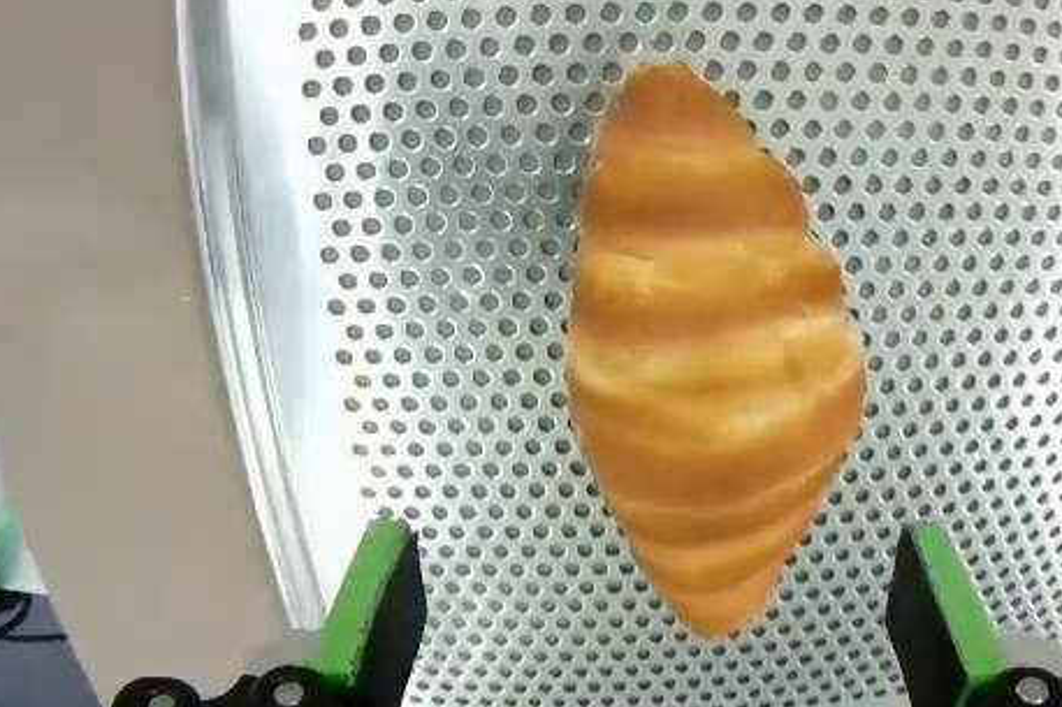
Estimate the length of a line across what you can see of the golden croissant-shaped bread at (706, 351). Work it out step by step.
Physical size ≈ 6.4 cm
Endpoints: (569, 351), (861, 351)
Apparent size = 861 - 569 = 292 px
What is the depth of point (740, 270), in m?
0.168
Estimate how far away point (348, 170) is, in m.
0.194
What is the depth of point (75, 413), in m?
0.214
